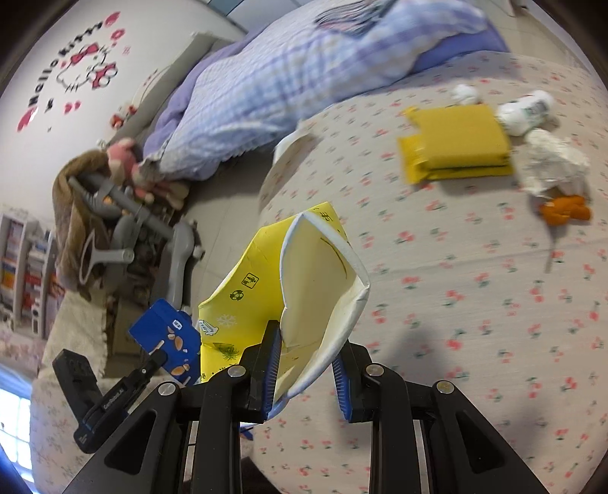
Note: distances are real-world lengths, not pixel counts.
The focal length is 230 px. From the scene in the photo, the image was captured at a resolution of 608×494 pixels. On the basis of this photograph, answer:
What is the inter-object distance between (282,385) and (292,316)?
0.109 ft

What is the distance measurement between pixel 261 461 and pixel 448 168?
0.418 m

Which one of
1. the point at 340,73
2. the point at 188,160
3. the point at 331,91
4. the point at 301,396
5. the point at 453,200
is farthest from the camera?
the point at 188,160

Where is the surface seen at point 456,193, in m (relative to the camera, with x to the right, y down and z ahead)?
(0.148, -0.072, 0.187)

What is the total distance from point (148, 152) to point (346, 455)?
1555mm

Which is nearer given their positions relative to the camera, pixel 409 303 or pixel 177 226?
pixel 409 303

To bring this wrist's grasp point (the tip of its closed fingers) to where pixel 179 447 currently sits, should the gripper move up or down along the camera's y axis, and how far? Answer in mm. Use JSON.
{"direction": "down", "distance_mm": 19}

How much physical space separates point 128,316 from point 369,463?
1.792m

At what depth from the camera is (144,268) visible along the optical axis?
1434 millimetres

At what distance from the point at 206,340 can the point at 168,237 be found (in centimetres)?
131.3

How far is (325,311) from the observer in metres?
0.093

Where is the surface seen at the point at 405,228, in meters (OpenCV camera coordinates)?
(0.098, -0.038, 0.215)

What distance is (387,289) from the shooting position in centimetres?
21.0

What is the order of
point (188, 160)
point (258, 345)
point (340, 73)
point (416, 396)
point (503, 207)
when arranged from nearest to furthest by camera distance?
1. point (416, 396)
2. point (258, 345)
3. point (503, 207)
4. point (340, 73)
5. point (188, 160)

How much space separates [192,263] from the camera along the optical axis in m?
1.192

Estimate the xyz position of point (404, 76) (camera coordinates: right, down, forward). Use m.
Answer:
(0.158, -0.304, 0.256)

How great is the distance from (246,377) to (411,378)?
0.519ft

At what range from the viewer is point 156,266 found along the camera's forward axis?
148.6 centimetres

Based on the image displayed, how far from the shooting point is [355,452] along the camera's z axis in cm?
17.1

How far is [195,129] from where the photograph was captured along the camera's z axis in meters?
0.702

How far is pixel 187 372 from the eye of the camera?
0.836ft

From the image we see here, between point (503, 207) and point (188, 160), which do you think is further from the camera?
point (188, 160)

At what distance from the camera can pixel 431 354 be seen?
0.549ft

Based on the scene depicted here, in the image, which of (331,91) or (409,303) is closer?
(409,303)

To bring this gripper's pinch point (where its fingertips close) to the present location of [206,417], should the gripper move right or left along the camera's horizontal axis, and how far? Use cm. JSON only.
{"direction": "left", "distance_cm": 3.0}

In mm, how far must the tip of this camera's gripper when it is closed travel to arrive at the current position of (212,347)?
61

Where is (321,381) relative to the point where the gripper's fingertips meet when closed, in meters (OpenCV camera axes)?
(0.015, 0.081, 0.092)
